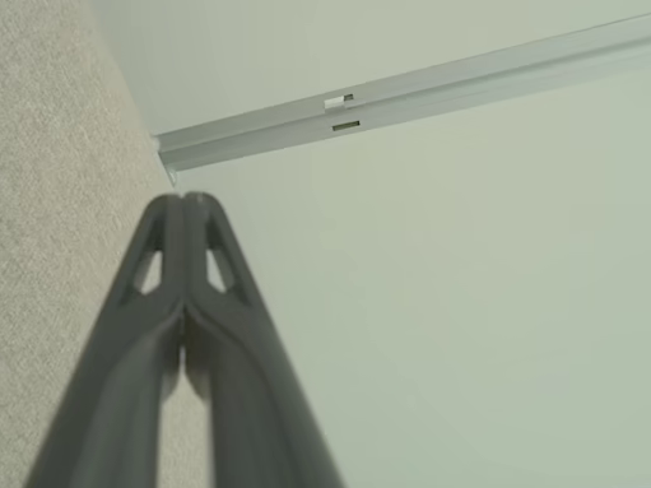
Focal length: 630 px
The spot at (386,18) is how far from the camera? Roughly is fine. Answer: 0.68 m
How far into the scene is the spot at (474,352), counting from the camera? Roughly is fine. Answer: 1.06 m
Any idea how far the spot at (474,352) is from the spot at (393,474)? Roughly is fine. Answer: 0.38 m
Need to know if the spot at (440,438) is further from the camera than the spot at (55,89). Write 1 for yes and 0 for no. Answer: 1
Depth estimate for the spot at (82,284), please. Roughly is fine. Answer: 0.28 m
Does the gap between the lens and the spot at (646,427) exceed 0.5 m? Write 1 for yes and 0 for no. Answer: 1
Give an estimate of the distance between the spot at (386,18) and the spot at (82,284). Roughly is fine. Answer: 0.51 m
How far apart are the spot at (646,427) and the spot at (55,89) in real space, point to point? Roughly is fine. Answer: 1.15 m
